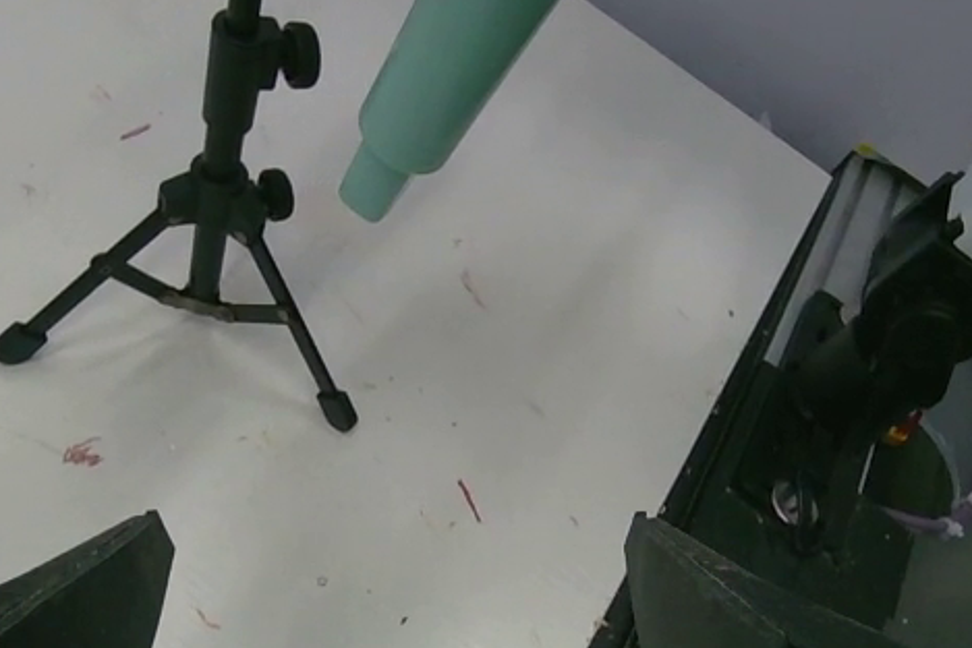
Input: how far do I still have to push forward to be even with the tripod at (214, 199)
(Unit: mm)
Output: Approximately 196 millimeters
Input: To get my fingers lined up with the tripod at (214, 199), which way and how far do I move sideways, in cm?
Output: 7.9 centimeters to the left
